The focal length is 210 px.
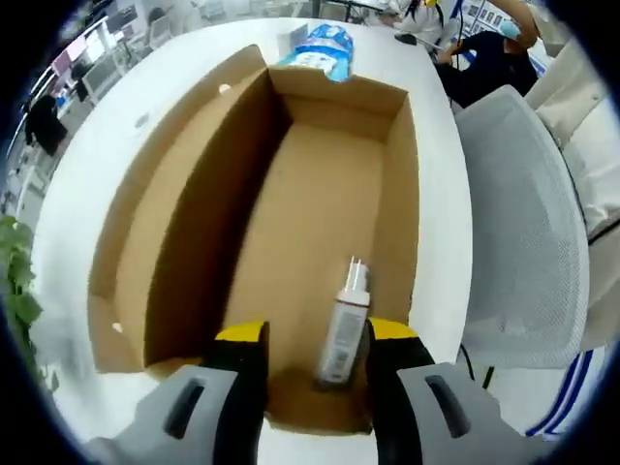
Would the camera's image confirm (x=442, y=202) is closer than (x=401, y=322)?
No

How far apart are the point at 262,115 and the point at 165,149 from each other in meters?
0.150

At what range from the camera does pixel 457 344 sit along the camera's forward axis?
17.2cm

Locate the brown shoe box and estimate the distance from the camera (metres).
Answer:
(329,194), 0.213 metres

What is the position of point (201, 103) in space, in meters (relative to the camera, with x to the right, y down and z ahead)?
(-0.169, -0.186, 0.220)

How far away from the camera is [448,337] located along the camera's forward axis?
0.175m

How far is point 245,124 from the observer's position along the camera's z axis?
0.166 m

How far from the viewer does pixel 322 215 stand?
20.5 cm

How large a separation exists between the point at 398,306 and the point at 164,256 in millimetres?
152

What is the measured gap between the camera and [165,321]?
0.103 metres

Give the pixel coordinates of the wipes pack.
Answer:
(324, 48)

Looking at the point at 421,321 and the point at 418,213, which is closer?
the point at 418,213

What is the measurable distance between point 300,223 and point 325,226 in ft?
0.079

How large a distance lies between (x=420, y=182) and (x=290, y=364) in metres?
0.251

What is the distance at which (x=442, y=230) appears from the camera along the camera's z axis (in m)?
0.213

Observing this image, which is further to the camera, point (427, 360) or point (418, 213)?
point (418, 213)

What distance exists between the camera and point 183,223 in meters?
0.119

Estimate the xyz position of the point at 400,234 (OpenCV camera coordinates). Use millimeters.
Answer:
(60, 3, 139)

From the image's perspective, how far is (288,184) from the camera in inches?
8.40

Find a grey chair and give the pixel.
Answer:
(524, 222)

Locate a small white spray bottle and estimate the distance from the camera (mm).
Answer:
(344, 325), 148 mm
